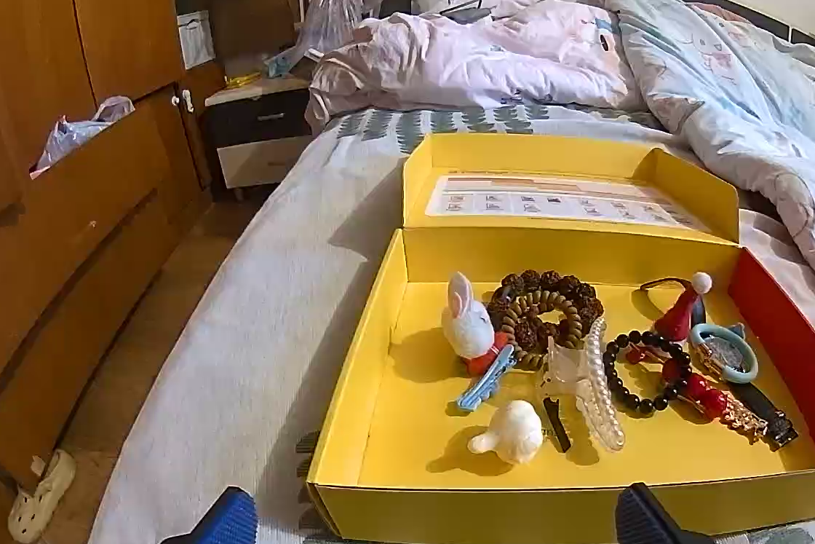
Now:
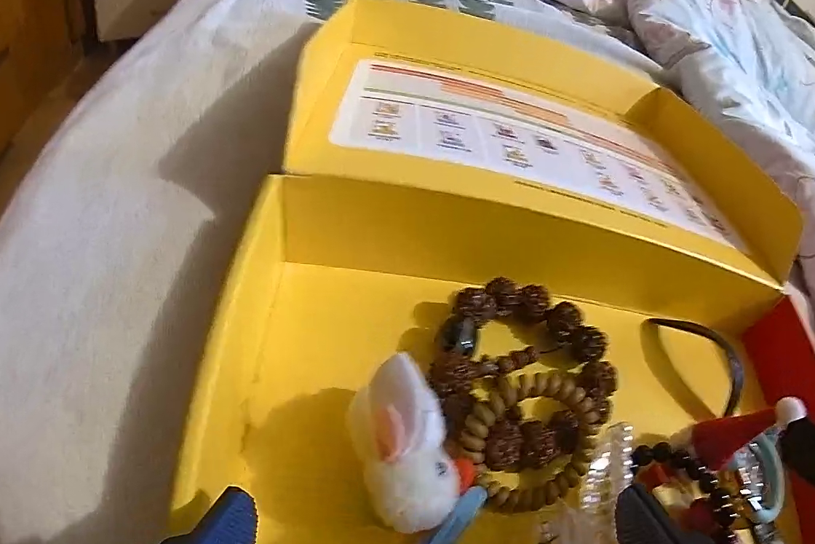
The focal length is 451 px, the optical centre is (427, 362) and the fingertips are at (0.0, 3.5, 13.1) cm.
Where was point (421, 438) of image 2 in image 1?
[469, 304]
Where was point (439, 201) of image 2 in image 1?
[487, 232]
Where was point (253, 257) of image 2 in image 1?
[391, 260]
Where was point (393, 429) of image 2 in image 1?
[457, 302]
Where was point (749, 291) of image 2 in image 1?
[708, 252]
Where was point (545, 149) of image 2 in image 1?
[553, 202]
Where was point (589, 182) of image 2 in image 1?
[579, 212]
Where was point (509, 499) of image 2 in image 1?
[532, 360]
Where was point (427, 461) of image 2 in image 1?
[475, 316]
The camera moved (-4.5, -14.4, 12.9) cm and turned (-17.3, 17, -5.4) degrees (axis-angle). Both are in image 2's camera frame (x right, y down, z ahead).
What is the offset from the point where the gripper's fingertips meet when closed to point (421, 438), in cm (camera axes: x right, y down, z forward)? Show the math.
In image 1: (469, 304)
Lens distortion: small
Without the rotation = (469, 304) rotated by (17.3, -17, 5.4) degrees = (343, 150)
Disparity in y = 150 − 438 = -288 px
Pixels from centre = 150 − 362 = -212 px
Depth = (focal length × move down − pixels from centre × move ahead) / disparity = (451 × (-14.4) − (-212) × 12.9) / (-288) = (-6494.4 − (-2734.8)) / (-288) = -3759.6 / (-288) = 13.1 cm
Right of the camera = (x − centre x) × depth / focal length = (421 − 427) × 13.1 / 451 = -0.2 cm
Down from the camera = (y − centre y) × depth / focal length = (438 − 362) × 13.1 / 451 = 2.2 cm
From the fingertips = (right, down, depth) − fingertips = (-0.2, 2.2, 13.1) − (0.0, 3.5, 13.1) = (-0.2, -1.3, 0.0) cm
Between the fingers? maybe
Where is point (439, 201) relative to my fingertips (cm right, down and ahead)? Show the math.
In image 1: (487, 232)
Lens distortion: small
Without the rotation = (487, 232) rotated by (17.3, -17, 5.4) degrees = (371, 65)
Disparity in y = 65 − 201 = -136 px
Pixels from centre = 65 − 362 = -297 px
Depth = (focal length × move down − pixels from centre × move ahead) / disparity = (451 × (-14.4) − (-297) × 12.9) / (-136) = (-6494.4 − (-3831.3)) / (-136) = -2663.1 / (-136) = 19.6 cm
Right of the camera ≈ 0.6 cm
Down from the camera ≈ -7.3 cm
From the fingertips = (right, down, depth) − fingertips = (0.6, -7.3, 19.6) − (0.0, 3.5, 13.1) = (0.6, -10.8, 6.5) cm
Between the fingers? no
